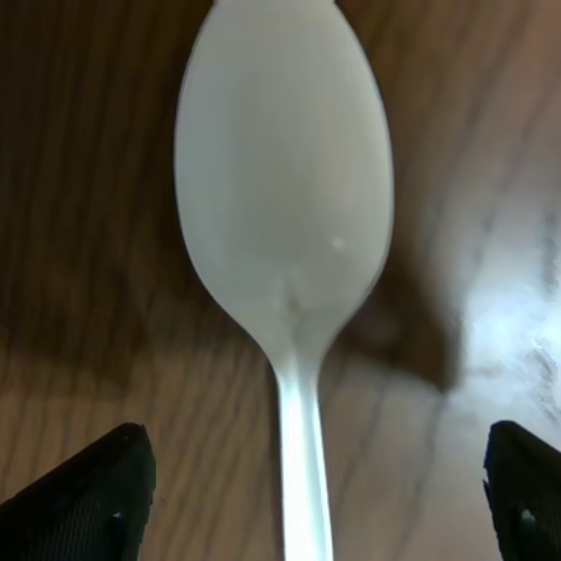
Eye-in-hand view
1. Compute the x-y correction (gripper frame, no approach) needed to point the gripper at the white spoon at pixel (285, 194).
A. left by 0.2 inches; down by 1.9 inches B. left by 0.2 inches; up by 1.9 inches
B
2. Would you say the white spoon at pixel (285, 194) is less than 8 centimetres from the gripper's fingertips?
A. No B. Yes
B
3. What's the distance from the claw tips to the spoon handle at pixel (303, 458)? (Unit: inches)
0.7 inches
